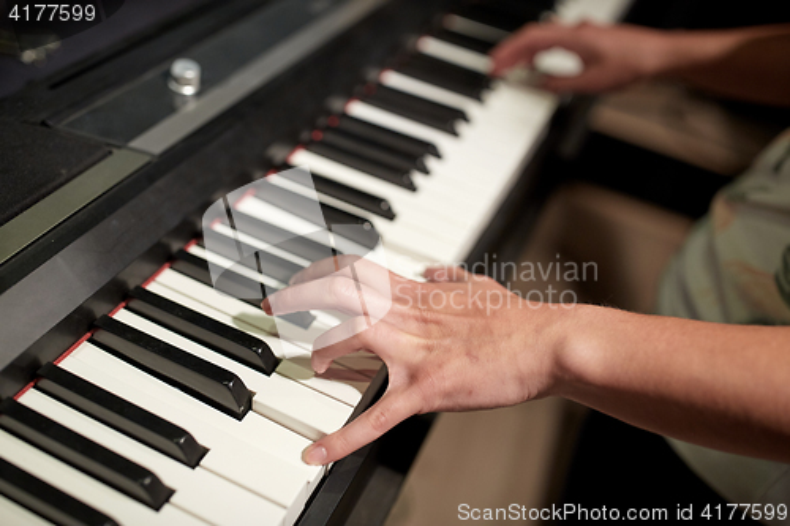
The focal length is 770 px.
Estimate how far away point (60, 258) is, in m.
0.37
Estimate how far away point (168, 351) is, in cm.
37.9
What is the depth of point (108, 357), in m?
0.38
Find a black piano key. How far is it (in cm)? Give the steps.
Location: (120, 414)
Endpoints: (38, 371), (201, 457)
Size in the image = √((201 - 38)² + (457 - 371)²) = 184 px
Actual size ≈ 8.5 cm
Distance from the camera = focal length · actual size / size in the image = 770 · 8.5 / 184 = 35.6 cm
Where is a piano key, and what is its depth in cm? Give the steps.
Location: (218, 432)
Endpoints: (73, 353), (313, 485)
Size in the image = √((313 - 73)² + (485 - 353)²) = 274 px
Actual size ≈ 13.1 cm
Distance from the camera = focal length · actual size / size in the image = 770 · 13.1 / 274 = 36.8 cm
